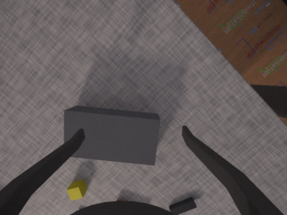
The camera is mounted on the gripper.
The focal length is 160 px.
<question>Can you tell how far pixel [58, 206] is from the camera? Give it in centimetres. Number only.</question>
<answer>23.5</answer>
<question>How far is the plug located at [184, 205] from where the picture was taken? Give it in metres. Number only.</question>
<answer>0.221</answer>
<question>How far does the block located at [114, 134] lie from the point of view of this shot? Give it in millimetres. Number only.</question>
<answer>178</answer>
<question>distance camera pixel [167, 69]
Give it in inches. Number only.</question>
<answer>7.7</answer>
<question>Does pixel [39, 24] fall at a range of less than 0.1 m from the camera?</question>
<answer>No.</answer>
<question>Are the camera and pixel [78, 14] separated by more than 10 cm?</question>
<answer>Yes.</answer>
